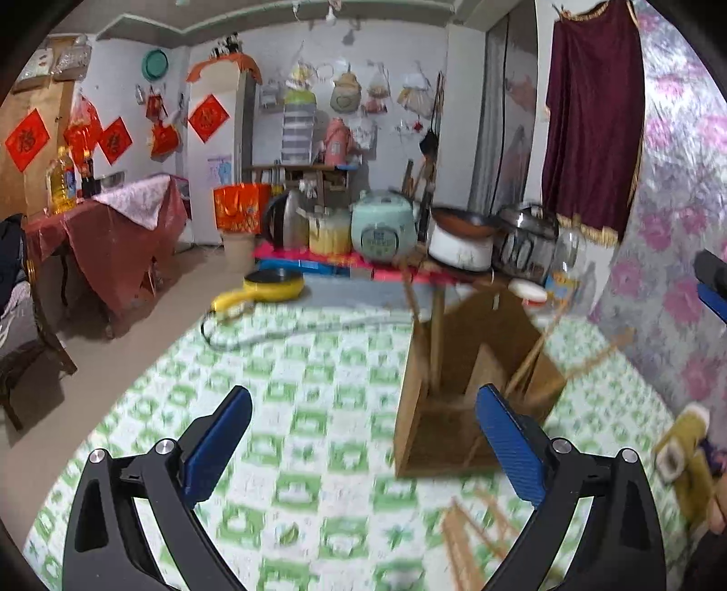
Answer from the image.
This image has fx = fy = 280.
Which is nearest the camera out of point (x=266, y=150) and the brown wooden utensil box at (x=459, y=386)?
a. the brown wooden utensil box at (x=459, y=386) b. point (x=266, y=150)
a
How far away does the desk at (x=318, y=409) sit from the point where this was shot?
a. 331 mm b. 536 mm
a
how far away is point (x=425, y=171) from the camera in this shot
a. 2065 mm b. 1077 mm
a
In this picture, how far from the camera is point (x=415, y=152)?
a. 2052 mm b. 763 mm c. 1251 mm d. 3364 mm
a
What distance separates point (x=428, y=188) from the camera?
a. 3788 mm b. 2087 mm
b
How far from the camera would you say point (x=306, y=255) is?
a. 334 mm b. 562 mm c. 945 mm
c
